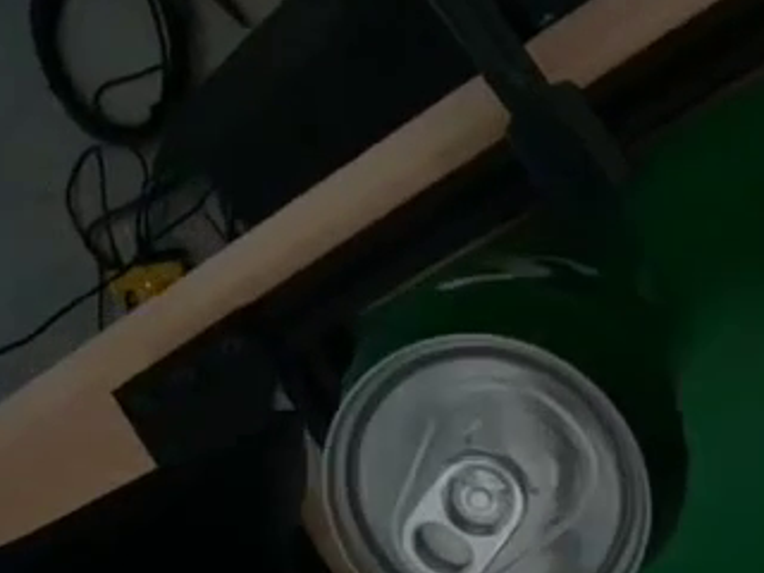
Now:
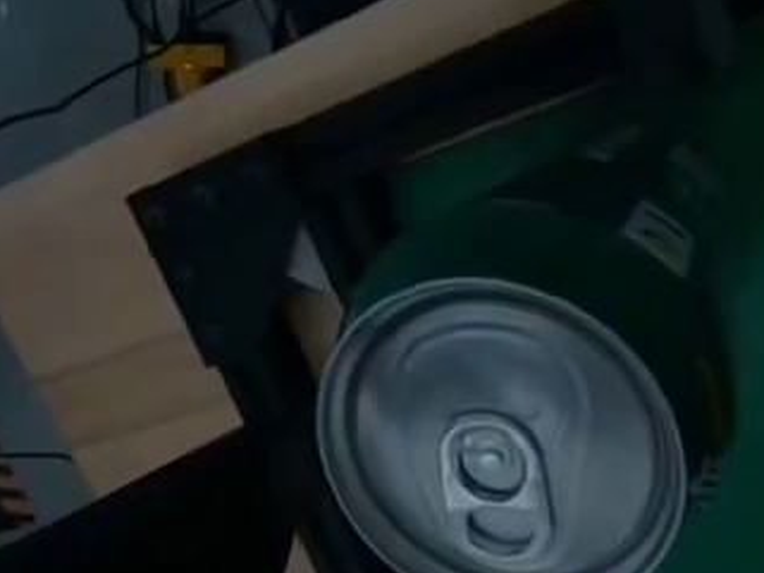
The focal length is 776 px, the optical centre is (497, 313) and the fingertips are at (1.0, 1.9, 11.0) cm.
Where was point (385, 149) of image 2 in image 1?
[344, 304]
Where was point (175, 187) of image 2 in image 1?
[158, 373]
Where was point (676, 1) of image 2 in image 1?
[564, 137]
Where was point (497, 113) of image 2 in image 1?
[437, 257]
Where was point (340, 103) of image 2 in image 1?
[301, 270]
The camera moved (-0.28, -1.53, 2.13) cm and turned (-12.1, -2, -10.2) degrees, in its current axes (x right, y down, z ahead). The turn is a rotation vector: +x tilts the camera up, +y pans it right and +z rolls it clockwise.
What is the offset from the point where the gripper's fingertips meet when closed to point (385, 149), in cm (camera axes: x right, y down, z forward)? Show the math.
In image 1: (344, 304)
Lens distortion: small
Without the rotation = (344, 304) rotated by (12.1, 2, 10.2) degrees = (387, 113)
Disparity in y = 113 − 149 = -36 px
Pixels from centre = 113 − 313 = -200 px
Depth = (focal length × move down − pixels from centre × move ahead) ÷ disparity = (776 × (-1.53) − (-200) × 2.13) ÷ (-36) = (-1187.28 − (-426)) ÷ (-36) = -761.28 ÷ (-36) = 21.1 cm
Right of the camera = (x − centre x) × depth ÷ focal length = (385 − 497) × 21.1 ÷ 776 = -3.0 cm
Down from the camera = (y − centre y) × depth ÷ focal length = (149 − 313) × 21.1 ÷ 776 = -4.5 cm
From the fingertips = (right, down, depth) − fingertips = (-3.0, -4.5, 21.1) − (1.0, 1.9, 11.0) = (-4.0, -6.4, 10.1) cm
Between the fingers? no
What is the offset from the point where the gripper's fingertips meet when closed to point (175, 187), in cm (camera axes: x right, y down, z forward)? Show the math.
In image 1: (158, 373)
Lens distortion: small
Without the rotation = (158, 373) rotated by (12.1, 2, 10.2) degrees = (195, 151)
Disparity in y = 151 − 187 = -36 px
Pixels from centre = 151 − 313 = -162 px
Depth = (focal length × move down − pixels from centre × move ahead) ÷ disparity = (776 × (-1.53) − (-162) × 2.13) ÷ (-36) = (-1187.28 − (-345.06)) ÷ (-36) = -842.22 ÷ (-36) = 23.4 cm
Right of the camera = (x − centre x) × depth ÷ focal length = (175 − 497) × 23.4 ÷ 776 = -9.7 cm
Down from the camera = (y − centre y) × depth ÷ focal length = (187 − 313) × 23.4 ÷ 776 = -3.8 cm
From the fingertips = (right, down, depth) − fingertips = (-9.7, -3.8, 23.4) − (1.0, 1.9, 11.0) = (-10.7, -5.7, 12.4) cm
Between the fingers? no
